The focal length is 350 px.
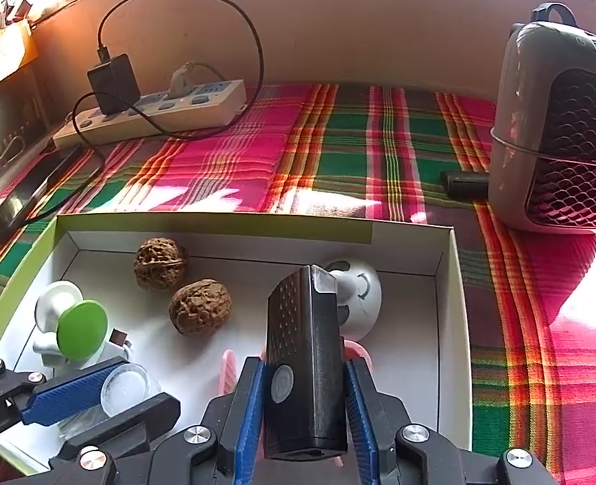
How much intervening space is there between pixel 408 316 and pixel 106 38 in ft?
1.72

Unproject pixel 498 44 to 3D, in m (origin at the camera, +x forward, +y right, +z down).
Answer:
(0.300, 0.223, -0.232)

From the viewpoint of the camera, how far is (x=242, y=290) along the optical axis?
17.7 cm

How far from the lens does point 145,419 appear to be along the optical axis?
0.11 meters

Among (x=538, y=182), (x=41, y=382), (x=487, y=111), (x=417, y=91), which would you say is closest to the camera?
(x=41, y=382)

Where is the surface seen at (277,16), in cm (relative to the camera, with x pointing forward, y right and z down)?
(34.8, -2.4, -26.8)

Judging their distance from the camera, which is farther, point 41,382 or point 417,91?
point 417,91

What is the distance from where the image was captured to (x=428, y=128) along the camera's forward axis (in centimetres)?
29.6

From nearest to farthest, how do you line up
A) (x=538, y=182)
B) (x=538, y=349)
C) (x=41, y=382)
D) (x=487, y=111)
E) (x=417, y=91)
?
(x=41, y=382)
(x=538, y=349)
(x=538, y=182)
(x=487, y=111)
(x=417, y=91)

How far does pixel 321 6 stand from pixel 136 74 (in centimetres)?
27.4

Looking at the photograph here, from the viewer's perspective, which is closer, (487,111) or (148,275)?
(148,275)

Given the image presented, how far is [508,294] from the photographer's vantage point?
0.16 meters

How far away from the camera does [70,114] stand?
18.99 inches

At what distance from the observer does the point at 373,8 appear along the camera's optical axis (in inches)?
12.50

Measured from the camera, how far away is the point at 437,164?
25.2 centimetres

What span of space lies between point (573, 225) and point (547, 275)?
0.04 metres

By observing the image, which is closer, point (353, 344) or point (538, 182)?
point (353, 344)

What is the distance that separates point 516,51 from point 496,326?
0.14 meters

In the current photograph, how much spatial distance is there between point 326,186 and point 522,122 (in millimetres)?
134

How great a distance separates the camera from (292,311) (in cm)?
11.7

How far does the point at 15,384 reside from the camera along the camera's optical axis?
100mm

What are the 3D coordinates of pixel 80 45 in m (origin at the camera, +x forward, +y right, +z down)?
(0.392, -0.329, -0.313)

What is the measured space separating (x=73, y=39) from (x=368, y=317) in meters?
0.57
